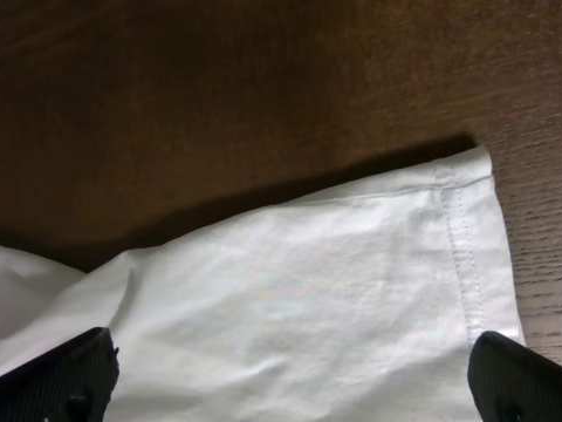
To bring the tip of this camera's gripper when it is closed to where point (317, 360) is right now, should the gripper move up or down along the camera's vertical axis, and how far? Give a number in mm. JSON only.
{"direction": "down", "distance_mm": 39}

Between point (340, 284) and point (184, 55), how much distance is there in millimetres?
122

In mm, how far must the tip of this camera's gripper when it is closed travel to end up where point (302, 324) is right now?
91

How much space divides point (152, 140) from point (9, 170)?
0.312 feet

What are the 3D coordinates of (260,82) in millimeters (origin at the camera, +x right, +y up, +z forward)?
(-8, 54, 159)

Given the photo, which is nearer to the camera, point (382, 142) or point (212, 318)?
point (382, 142)

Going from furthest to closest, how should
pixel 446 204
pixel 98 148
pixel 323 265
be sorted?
pixel 98 148 > pixel 323 265 > pixel 446 204

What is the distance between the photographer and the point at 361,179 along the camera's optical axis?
0.155 metres

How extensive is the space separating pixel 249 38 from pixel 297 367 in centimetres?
15.5

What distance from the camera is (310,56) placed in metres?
0.150

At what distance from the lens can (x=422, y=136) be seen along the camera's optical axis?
0.483 feet

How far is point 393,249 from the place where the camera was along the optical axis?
6.29 inches

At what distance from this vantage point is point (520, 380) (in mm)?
74

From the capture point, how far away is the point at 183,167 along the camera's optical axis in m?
0.181

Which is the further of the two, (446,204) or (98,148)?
(98,148)

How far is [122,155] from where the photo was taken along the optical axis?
18.8 centimetres

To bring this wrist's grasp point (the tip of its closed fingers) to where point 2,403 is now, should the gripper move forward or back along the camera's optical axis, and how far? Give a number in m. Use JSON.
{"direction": "back", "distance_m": 0.034}

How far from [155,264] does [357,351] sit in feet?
0.343

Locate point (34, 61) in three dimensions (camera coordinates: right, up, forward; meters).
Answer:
(-0.120, 0.073, 0.188)

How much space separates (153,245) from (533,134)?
0.177 m

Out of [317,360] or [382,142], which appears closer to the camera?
[382,142]

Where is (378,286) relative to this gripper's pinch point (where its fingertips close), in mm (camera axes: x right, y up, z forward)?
(40, 1, 71)

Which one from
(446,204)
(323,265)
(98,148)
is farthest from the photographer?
(98,148)

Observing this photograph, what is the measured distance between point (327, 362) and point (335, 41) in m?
0.145

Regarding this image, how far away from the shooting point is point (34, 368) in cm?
7.1

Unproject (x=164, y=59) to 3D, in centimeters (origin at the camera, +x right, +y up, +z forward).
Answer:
(-5.1, 6.7, 16.8)

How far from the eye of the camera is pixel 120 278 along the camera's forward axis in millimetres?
193
